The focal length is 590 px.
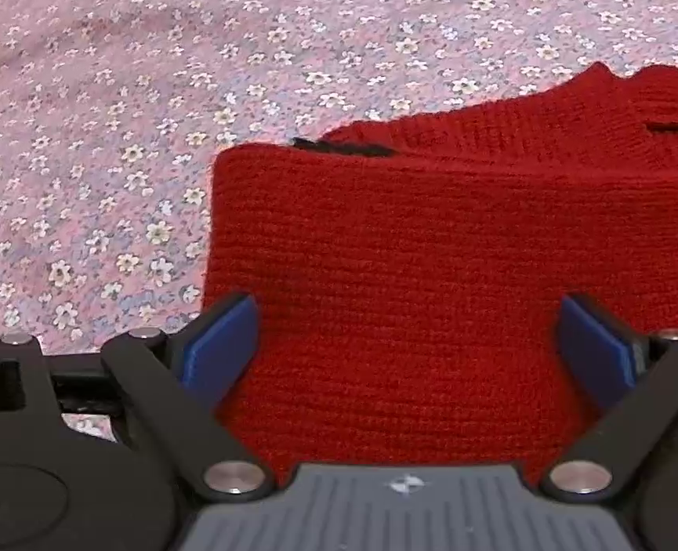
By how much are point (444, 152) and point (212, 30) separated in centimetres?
17.2

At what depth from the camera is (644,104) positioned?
211 millimetres

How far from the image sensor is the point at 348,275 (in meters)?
0.16

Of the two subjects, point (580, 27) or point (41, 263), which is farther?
point (580, 27)

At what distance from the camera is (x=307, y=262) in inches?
6.43

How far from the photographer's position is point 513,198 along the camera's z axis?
16.7 centimetres

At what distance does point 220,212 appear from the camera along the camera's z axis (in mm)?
181

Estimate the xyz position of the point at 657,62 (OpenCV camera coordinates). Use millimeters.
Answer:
(153, -99, 239)

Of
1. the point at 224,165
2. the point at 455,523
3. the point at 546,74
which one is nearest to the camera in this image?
the point at 455,523

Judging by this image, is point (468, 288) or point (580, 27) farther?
point (580, 27)

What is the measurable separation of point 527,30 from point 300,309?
20.0 centimetres

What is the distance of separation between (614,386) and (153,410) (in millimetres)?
82

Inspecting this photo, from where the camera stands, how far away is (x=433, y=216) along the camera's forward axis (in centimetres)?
16.7

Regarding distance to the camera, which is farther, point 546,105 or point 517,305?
point 546,105

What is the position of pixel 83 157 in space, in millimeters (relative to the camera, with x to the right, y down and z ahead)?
(-125, -52, 261)

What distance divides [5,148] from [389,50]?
0.21 m

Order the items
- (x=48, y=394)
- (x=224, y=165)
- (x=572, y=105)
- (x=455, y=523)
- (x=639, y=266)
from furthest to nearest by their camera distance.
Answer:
(x=572, y=105)
(x=224, y=165)
(x=639, y=266)
(x=48, y=394)
(x=455, y=523)

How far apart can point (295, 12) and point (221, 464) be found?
11.35 inches

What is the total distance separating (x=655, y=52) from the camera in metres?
0.24

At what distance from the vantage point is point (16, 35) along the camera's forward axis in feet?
1.18

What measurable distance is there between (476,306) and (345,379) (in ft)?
0.13

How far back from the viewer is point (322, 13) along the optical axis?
0.988 ft

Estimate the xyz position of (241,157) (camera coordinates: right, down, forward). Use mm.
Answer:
(-32, -37, 184)
